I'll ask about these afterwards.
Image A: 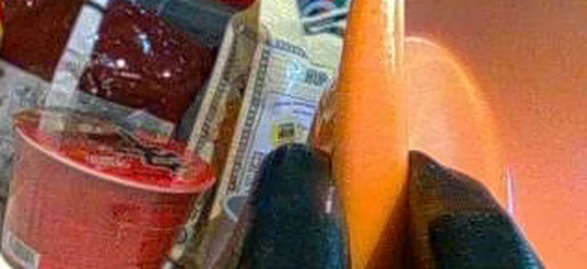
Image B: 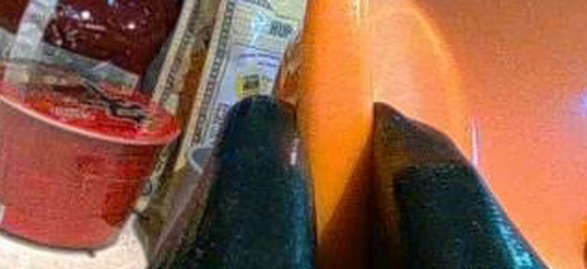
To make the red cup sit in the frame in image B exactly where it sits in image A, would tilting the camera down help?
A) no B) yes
A
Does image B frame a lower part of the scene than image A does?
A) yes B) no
A
